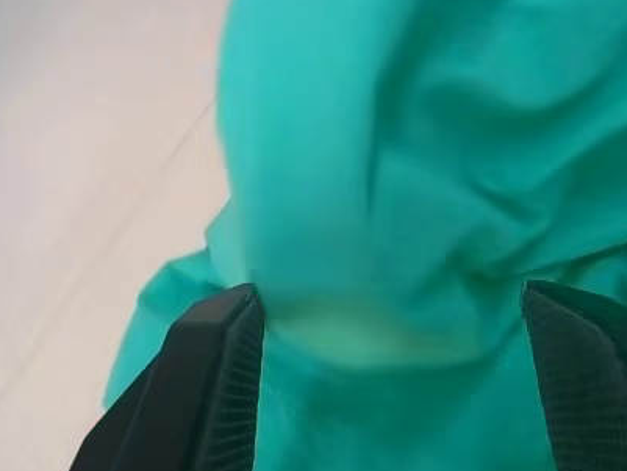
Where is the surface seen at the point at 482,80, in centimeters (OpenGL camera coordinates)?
(2.7, 2.4, -9.6)

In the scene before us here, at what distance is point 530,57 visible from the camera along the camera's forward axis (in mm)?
99

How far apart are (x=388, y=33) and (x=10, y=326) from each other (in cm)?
20.8

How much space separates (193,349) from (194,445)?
0.014 meters

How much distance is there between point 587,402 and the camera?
0.076 m

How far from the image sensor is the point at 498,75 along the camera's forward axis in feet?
0.320

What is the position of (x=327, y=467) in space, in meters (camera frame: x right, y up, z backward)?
(0.003, -0.050, -0.131)

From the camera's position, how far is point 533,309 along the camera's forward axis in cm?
9.1

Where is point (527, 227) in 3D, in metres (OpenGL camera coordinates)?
(0.041, 0.001, -0.116)

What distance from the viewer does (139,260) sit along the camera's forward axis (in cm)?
23.9

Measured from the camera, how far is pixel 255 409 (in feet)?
0.286

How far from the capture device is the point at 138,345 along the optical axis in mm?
188

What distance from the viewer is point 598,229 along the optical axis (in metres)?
0.124

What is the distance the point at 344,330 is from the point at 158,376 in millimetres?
40

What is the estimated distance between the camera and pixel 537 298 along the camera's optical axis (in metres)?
0.090
